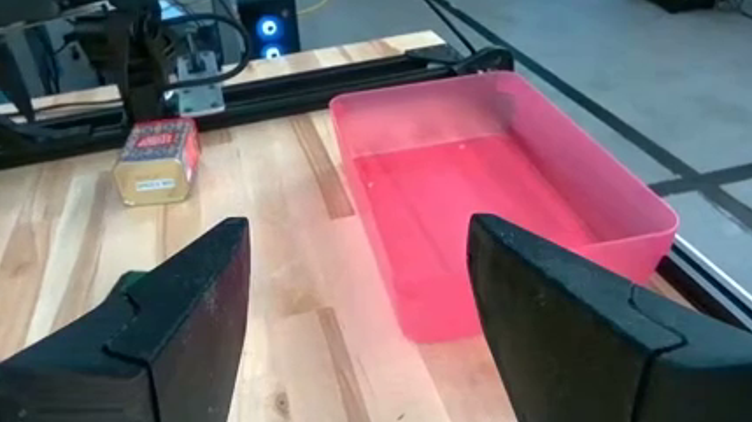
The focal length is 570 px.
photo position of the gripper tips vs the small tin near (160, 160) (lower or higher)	Lower
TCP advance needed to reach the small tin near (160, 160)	394 mm
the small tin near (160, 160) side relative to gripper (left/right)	Left
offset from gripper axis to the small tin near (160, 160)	158 mm left and 132 mm down
